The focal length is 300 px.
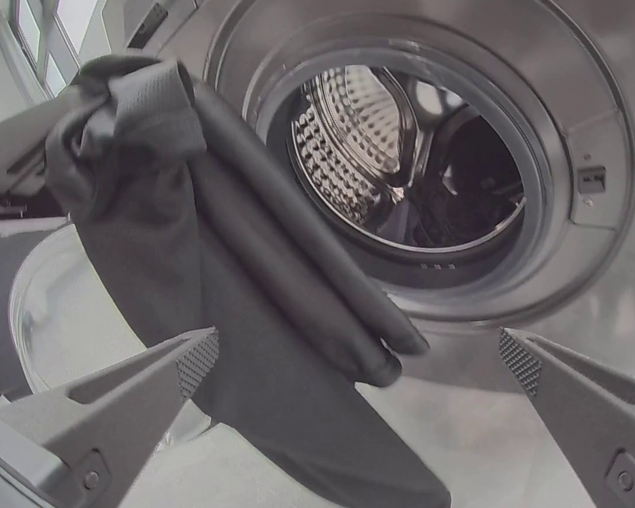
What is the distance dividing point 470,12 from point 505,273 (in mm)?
252

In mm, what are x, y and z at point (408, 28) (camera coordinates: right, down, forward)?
(60, -152, 162)

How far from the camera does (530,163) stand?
0.188 metres

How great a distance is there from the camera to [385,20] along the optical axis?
16.4 centimetres

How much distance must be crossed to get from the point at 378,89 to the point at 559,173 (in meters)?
0.393

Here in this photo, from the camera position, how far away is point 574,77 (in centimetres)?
12.7

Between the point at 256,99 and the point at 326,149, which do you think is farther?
the point at 326,149

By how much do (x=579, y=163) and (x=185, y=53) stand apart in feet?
1.273

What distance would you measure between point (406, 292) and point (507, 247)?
14.4cm

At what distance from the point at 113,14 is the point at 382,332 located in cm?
47.5

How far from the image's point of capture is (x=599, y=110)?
13.2 centimetres

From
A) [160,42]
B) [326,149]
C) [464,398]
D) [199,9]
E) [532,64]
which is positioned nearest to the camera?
[532,64]

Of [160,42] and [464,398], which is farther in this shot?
[464,398]

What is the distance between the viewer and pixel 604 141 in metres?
0.144

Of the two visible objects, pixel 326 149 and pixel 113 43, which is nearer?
pixel 113 43

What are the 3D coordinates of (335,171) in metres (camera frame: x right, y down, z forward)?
(0.029, -0.138, 0.495)

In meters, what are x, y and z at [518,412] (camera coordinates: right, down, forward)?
(0.343, 0.306, 0.461)

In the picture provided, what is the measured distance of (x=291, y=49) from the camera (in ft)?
0.714

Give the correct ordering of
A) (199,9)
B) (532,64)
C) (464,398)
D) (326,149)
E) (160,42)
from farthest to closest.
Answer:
(464,398), (326,149), (160,42), (199,9), (532,64)

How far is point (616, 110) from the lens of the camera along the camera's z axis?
12.3cm

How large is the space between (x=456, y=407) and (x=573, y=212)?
0.475m

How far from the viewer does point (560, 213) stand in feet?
0.671

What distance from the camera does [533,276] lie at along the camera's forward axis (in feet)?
0.880
